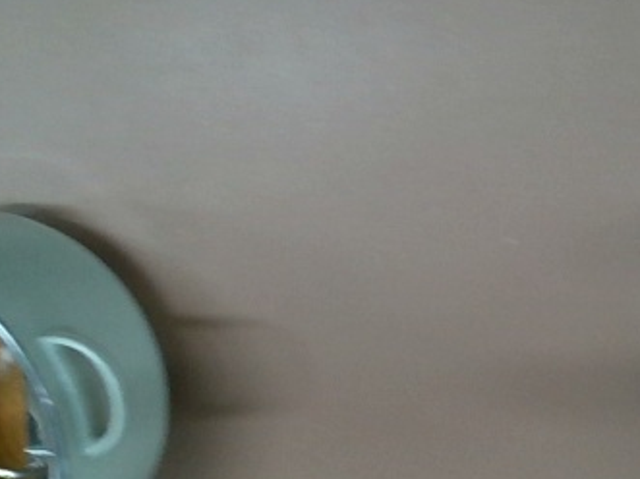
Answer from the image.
Please report the distance between the lens and the pot at column 111, row 400. Round it. Write numbers in words.
Forty-five centimetres.
Where along the depth axis is the spot at column 186, row 26, counting from the camera? Round it. Write numbers in words.
Fifty centimetres.
More than 100 centimetres between the camera and the spot at column 449, row 234? True or false?
False.
What's the range from the camera to the spot at column 457, row 281? Round it. Write numbers in words.
Forty-seven centimetres.
Please tell me the depth of the spot at column 530, row 275 as seen from the camera. Round it. Write numbers in words.
Forty-five centimetres.
What's the as-the-crow-flies distance from the spot at column 16, row 352 to the pot at column 111, row 400? Round it. Write numbers in words.
Seven centimetres.
